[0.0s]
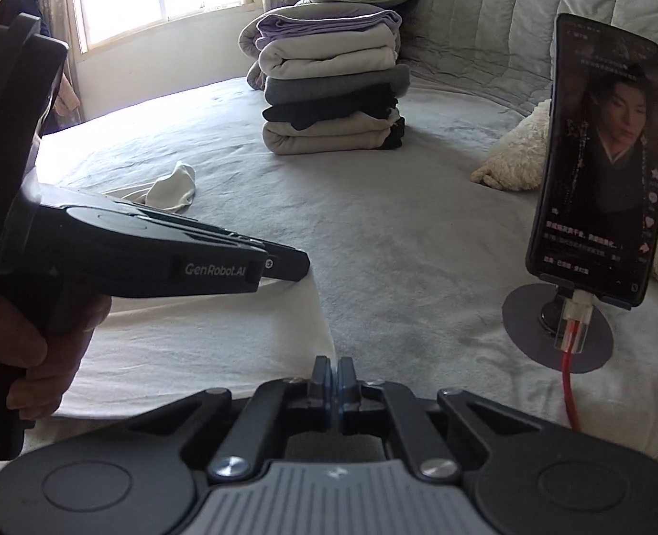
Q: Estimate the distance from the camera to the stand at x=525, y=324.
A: Close to 8.1 inches.
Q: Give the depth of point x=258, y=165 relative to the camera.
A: I'd say 18.2 inches.
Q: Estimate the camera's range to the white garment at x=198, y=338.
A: Around 7.7 inches.
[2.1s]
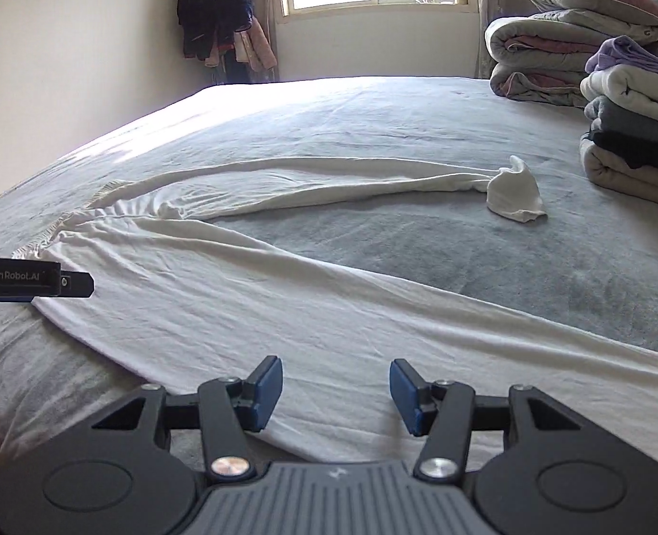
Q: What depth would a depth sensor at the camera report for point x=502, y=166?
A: Somewhere near 16.1 inches.
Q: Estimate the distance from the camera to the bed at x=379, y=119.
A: It's 26.3 inches away.
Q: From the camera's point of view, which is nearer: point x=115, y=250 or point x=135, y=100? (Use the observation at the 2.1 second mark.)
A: Going with point x=115, y=250.
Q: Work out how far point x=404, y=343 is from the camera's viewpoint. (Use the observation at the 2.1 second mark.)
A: It's 7.5 inches away.
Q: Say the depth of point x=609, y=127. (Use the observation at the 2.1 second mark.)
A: The depth is 12.4 inches.
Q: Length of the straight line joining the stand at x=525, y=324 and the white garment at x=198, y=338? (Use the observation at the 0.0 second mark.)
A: Best guess: 8.1 inches.
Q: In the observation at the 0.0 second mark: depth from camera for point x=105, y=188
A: 19.4 inches, roughly.
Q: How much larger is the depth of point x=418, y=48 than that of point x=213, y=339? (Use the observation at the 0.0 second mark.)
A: 29.8 inches more distance.
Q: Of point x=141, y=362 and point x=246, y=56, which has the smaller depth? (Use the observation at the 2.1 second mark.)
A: The closer one is point x=141, y=362.
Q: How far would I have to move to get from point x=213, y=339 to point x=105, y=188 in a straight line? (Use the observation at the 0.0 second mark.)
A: 18.1 inches
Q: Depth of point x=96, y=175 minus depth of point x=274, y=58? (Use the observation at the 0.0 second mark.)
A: 6.7 inches, approximately.
